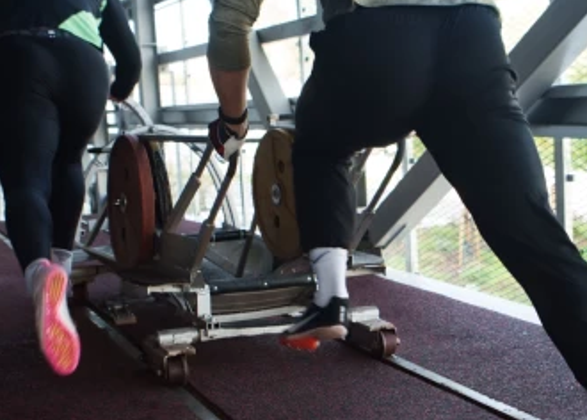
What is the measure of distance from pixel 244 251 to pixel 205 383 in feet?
2.27

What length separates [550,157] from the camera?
4.15m

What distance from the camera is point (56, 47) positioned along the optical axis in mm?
2714

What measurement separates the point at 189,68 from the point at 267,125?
574cm

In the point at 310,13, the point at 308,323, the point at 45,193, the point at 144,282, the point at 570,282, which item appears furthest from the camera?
the point at 310,13

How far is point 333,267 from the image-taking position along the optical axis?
2126 mm

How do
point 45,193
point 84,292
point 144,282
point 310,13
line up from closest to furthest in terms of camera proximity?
point 45,193 < point 144,282 < point 84,292 < point 310,13

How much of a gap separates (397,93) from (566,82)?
232cm

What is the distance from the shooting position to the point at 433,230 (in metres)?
5.38

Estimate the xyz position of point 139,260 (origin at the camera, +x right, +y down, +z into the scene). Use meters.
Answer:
(-0.60, 0.20, 3.42)

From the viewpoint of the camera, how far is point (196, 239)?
3.18 meters

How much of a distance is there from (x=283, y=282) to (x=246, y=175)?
392 cm

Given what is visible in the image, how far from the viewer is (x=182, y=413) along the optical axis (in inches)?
98.6

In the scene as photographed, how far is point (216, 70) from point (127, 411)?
1.08 meters

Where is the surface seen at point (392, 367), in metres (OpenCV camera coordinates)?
(0.33, 0.52, 2.86)

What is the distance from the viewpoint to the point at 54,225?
127 inches

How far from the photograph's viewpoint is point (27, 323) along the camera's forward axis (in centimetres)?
373

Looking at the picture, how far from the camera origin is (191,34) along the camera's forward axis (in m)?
8.85

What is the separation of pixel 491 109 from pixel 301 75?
4.94 meters

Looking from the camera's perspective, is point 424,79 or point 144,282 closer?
point 424,79

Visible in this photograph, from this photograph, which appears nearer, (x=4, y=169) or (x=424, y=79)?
(x=424, y=79)

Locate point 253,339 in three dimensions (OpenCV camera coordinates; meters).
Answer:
(-0.15, 0.49, 3.35)

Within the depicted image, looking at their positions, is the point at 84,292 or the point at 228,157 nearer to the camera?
the point at 228,157
